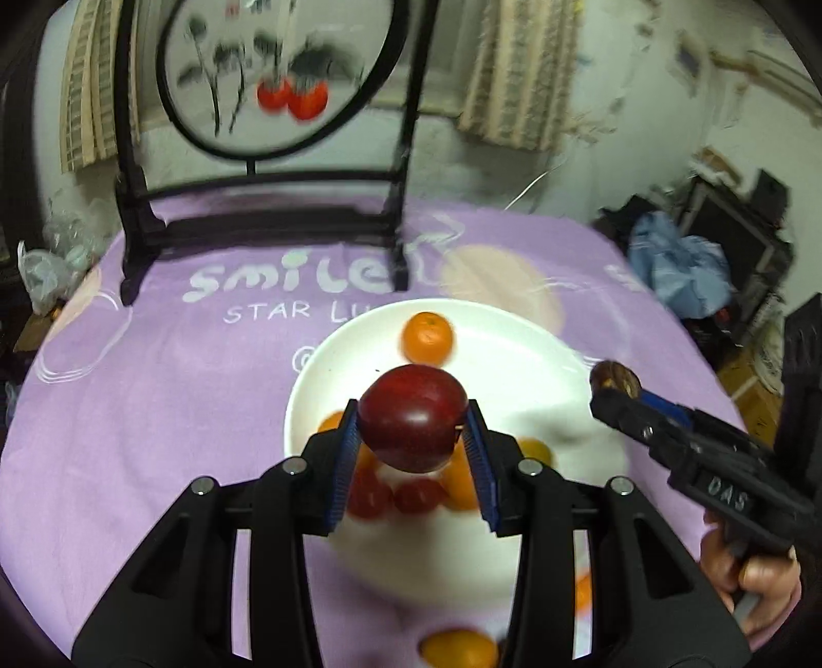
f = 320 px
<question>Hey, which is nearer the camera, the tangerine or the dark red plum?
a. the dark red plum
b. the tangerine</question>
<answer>a.</answer>
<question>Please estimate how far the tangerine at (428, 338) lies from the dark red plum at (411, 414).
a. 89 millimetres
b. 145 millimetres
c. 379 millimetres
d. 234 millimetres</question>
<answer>b.</answer>
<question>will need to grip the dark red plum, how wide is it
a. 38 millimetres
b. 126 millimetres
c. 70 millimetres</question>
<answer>a.</answer>
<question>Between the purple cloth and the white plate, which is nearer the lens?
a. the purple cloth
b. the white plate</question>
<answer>a.</answer>
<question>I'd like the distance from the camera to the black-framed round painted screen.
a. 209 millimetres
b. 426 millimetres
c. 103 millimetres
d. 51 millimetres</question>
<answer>a.</answer>
